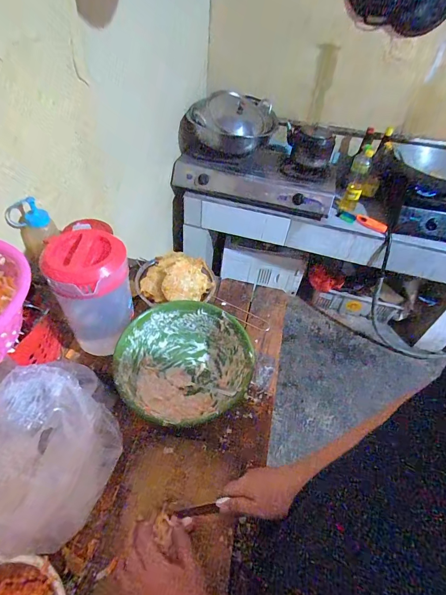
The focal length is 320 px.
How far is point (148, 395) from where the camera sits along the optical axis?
567mm

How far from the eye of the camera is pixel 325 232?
1.40 meters

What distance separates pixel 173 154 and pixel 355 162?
852 millimetres

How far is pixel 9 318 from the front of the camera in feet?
1.27

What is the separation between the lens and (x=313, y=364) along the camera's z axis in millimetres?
1560

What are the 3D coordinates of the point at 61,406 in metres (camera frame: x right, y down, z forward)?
(-0.210, 0.141, 0.410)

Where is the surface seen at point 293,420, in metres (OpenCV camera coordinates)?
(0.299, 0.516, 1.332)

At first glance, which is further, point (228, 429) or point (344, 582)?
point (344, 582)

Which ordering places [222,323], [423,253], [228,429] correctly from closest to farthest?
[228,429], [222,323], [423,253]

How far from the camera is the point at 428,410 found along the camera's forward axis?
1.81m

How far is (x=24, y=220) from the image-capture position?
661mm

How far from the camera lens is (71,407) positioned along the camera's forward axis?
414mm

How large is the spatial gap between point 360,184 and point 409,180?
0.20m

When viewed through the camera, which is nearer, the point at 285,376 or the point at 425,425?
the point at 285,376

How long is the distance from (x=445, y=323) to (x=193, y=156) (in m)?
1.50

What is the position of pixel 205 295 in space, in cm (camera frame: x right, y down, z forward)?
(-4.0, -0.3, 70.6)

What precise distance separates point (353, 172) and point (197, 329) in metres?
1.27

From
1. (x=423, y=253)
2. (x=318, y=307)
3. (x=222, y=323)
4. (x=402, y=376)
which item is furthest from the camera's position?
(x=318, y=307)

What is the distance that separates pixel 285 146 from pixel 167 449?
136.8cm

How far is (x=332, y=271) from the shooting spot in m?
1.68

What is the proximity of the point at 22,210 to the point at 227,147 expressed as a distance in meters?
0.94

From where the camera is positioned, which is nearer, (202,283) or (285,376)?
(202,283)

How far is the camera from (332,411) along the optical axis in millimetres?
1406
